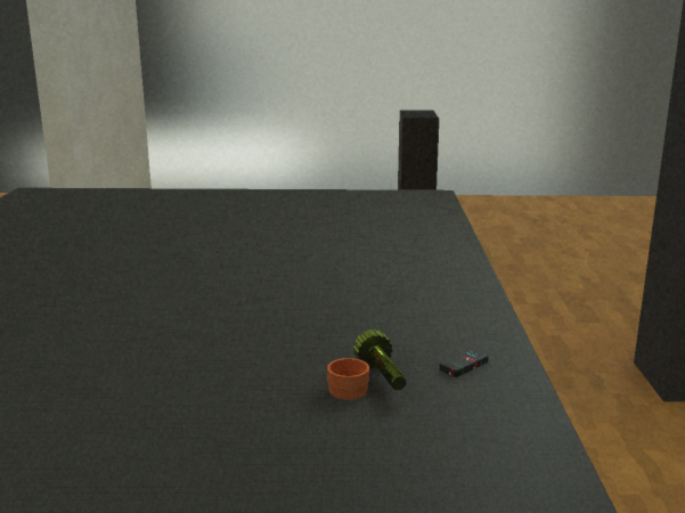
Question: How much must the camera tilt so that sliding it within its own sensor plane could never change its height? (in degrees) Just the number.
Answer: 72

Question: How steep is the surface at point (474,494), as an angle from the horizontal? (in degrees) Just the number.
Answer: 0

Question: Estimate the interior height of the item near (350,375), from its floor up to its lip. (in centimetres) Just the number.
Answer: 1.9

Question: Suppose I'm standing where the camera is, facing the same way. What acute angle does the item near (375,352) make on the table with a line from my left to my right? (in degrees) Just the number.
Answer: 74

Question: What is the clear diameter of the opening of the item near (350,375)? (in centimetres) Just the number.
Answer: 3.7

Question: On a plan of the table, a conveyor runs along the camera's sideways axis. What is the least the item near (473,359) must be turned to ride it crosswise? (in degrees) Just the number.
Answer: 48

